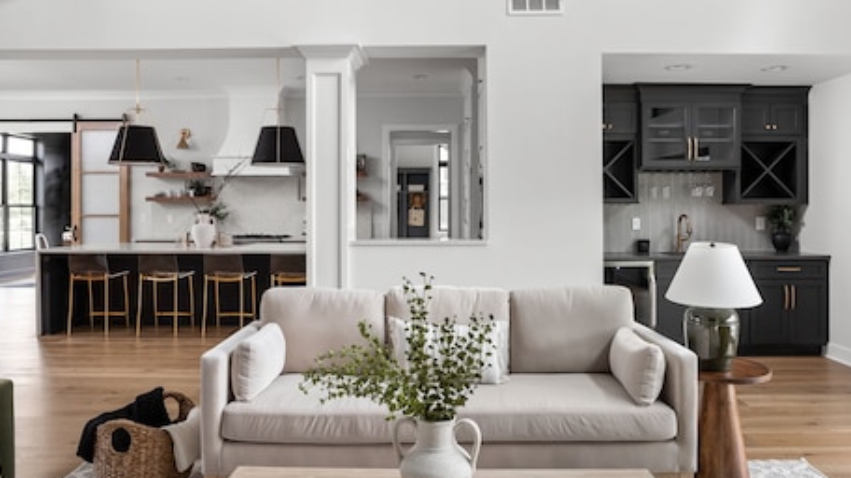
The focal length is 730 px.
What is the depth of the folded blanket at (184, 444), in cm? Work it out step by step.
Endpoints: (191, 409), (190, 469)
Real span ≈ 25.6 cm
Apparent span = √((191 − 190)² + (469 − 409)²) = 60 px
Depth = focal length × real span ÷ apparent span = 730 × 25.6 ÷ 60 = 311.5 cm
